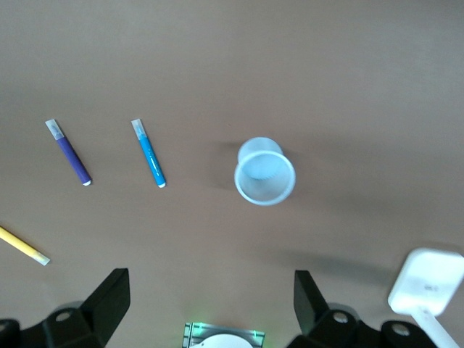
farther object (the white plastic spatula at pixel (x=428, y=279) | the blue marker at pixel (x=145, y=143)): the white plastic spatula
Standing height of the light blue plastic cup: 93 millimetres
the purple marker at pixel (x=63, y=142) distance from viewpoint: 505 millimetres
